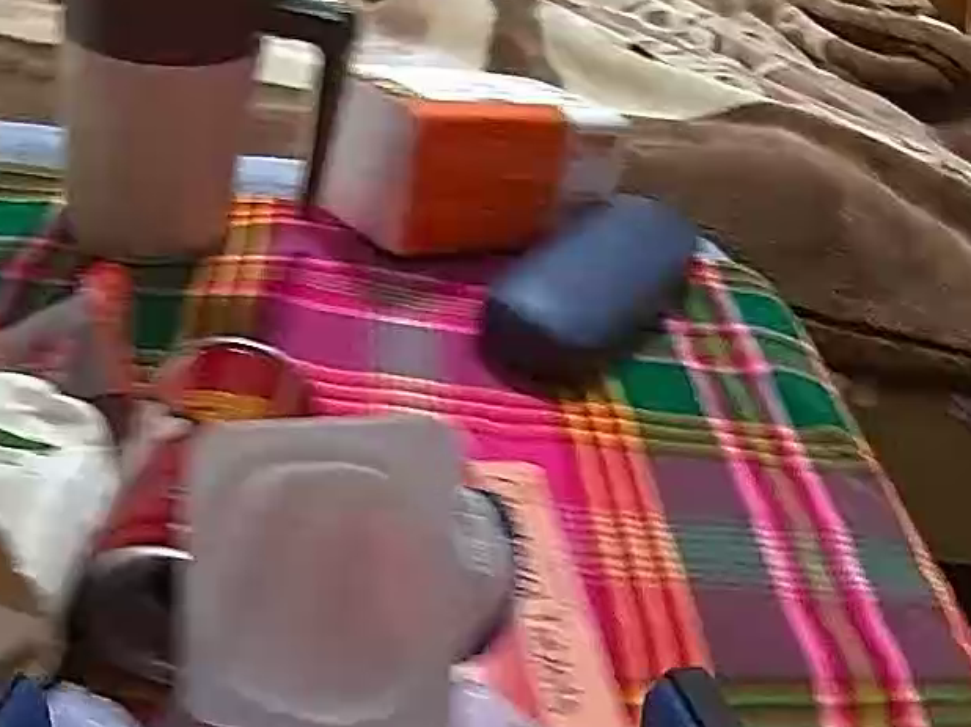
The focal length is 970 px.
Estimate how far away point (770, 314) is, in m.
0.438
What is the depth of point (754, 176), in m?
0.668
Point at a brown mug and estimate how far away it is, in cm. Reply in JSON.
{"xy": [161, 79], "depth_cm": 33.8}
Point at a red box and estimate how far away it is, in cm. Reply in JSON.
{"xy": [553, 613], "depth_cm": 25.3}
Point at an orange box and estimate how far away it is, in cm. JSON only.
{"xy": [467, 173], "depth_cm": 40.3}
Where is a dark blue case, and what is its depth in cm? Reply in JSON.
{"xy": [593, 283], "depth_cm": 38.8}
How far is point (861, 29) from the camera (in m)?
1.317
